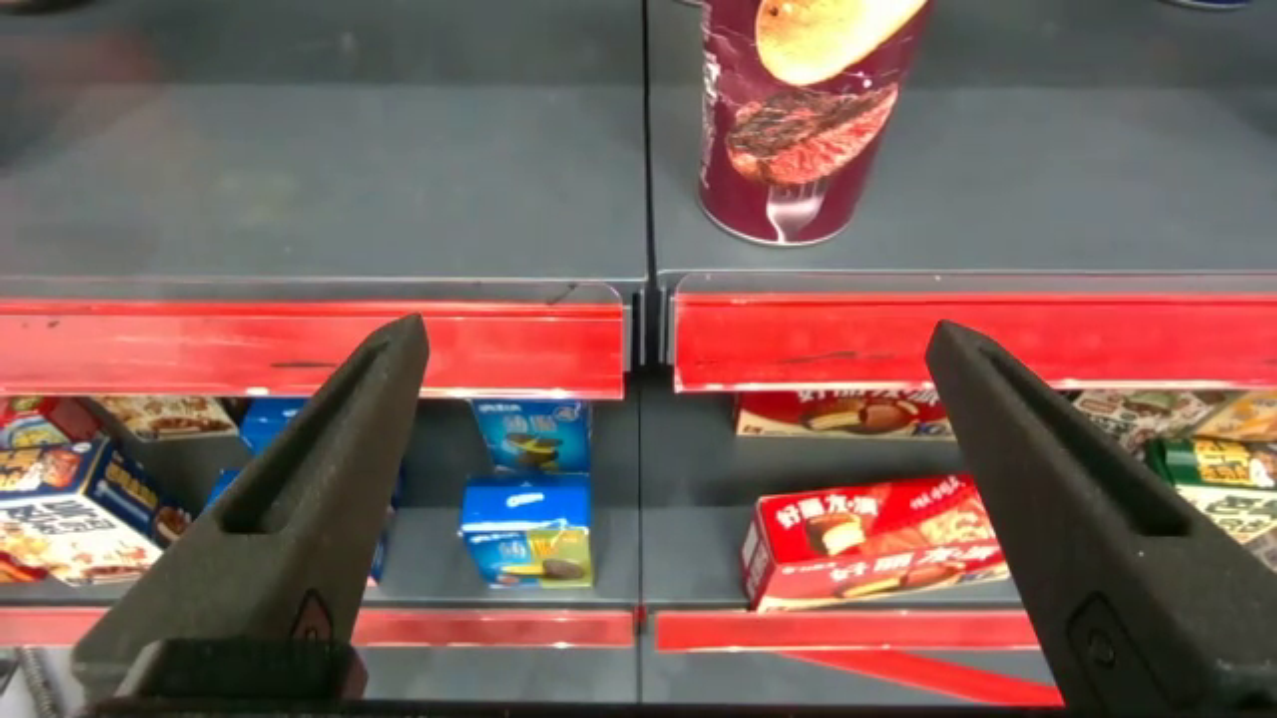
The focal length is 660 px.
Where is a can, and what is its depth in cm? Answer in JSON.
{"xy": [809, 58], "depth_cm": 19.4}
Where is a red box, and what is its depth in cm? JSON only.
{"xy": [845, 545], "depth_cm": 47.4}
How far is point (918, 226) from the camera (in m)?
0.258
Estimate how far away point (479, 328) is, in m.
0.243
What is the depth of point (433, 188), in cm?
27.8
